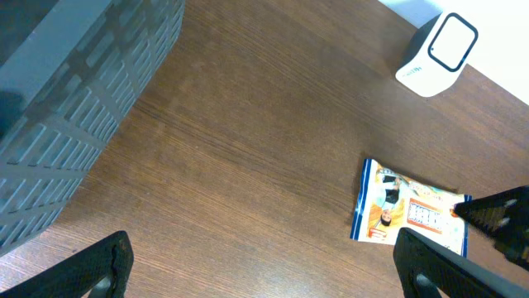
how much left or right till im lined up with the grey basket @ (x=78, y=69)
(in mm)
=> left 113
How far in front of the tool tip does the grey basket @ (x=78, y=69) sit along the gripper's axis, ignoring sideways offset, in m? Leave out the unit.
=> 0.095
